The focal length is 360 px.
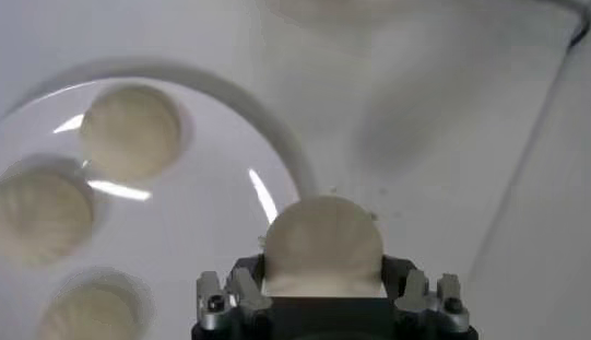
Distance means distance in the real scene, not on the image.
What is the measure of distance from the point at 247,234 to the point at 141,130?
16.2 centimetres

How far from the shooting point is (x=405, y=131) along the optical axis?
1.521 ft

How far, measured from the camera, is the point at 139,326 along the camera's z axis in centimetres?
41.4

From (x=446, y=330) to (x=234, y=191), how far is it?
0.989ft

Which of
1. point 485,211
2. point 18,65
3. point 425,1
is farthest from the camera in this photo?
point 485,211

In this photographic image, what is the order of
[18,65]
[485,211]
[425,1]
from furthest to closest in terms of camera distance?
[485,211] > [425,1] > [18,65]

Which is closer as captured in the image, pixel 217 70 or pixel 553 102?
pixel 217 70

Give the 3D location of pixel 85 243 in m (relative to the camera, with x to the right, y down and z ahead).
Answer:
(-0.227, 0.079, 0.394)

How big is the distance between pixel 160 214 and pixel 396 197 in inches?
11.41

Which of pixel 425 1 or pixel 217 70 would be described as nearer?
pixel 217 70

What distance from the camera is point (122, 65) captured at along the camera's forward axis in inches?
15.33

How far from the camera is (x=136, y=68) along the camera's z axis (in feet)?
1.29

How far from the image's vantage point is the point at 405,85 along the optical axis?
0.46m

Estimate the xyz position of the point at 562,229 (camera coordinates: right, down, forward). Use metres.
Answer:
(0.403, 0.089, 0.529)

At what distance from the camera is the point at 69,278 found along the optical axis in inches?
15.51

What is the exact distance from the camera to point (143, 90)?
37.6 cm

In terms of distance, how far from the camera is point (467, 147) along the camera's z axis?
484 mm

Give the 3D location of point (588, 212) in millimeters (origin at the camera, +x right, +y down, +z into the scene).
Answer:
(449, 65, 537)

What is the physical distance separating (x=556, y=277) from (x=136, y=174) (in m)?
0.61

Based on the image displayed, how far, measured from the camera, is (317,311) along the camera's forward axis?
154mm

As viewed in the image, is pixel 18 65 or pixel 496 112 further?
pixel 496 112

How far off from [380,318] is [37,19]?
1.387ft

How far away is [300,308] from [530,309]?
53.9 cm
